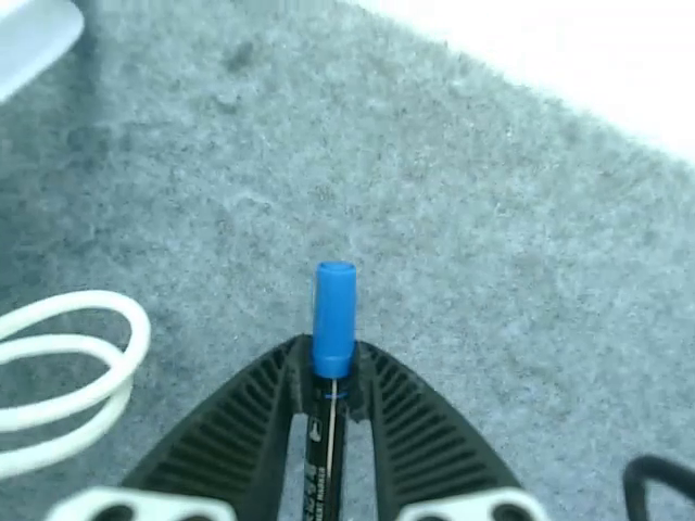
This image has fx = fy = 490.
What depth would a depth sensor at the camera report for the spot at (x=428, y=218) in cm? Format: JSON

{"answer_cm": 18.6}

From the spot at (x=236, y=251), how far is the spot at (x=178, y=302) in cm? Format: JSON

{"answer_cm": 3.3}

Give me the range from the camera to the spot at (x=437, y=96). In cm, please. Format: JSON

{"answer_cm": 17.2}

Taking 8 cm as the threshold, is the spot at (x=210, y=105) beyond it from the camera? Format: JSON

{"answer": true}

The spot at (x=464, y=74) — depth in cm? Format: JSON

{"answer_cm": 16.9}

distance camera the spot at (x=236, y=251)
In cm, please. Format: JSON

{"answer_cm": 19.0}

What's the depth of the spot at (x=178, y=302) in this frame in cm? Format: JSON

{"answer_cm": 19.7}

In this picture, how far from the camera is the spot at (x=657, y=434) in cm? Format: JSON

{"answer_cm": 21.6}

